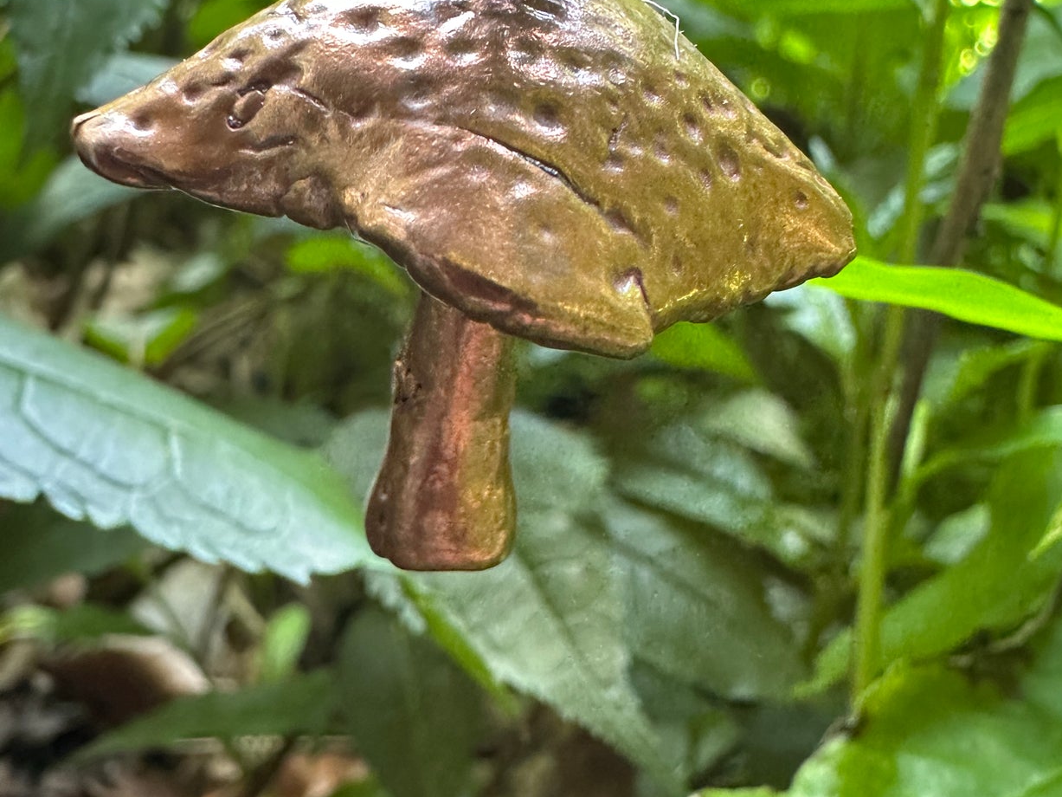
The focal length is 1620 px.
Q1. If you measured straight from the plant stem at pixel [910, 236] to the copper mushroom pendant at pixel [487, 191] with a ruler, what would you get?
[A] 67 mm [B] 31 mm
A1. [A]

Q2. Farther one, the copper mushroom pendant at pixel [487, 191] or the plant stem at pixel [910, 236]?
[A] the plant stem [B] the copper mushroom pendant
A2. [A]

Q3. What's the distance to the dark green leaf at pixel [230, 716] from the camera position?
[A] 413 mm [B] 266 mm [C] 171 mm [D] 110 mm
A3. [C]

